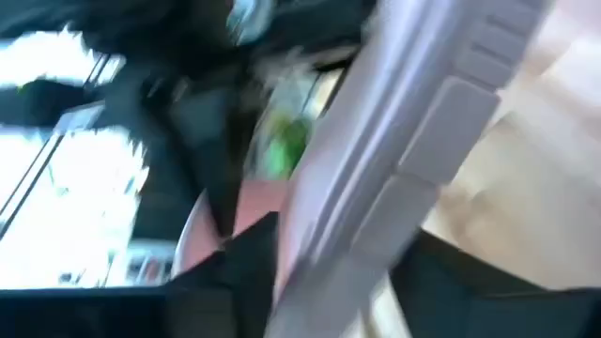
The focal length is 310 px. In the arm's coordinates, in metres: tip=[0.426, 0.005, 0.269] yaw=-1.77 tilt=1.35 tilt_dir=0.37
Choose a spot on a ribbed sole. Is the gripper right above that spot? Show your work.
Ribbed sole: pixel (404, 149)
Spot straight below the gripper: right of the image
Error right in the image ≈ 0.046 m, after correcting for the viewing angle (in raw pixels, the point is left of the landing spot)
Error up in the image ≈ -0.002 m
Image right, in the arm's axes = (cos(yaw), sin(yaw)) = (cos(-1.77), sin(-1.77)) = (-0.198, -0.980)
Image up, in the arm's axes = (-sin(yaw), cos(yaw)) = (0.980, -0.198)
Move = error right * image right + error up * image up = 0.046 * (-0.198, -0.980) + (-0.002) * (0.980, -0.198) = (-0.011, -0.045) m
Goal = tip + move = (0.426, 0.005) + (-0.011, -0.045) = (0.415, -0.040) m
Length of the move = sqrt((-0.011)^2 + (-0.045)^2) = 0.046 m
Lined up (within 0.02 m)? 0.046 >= 0.02, so no
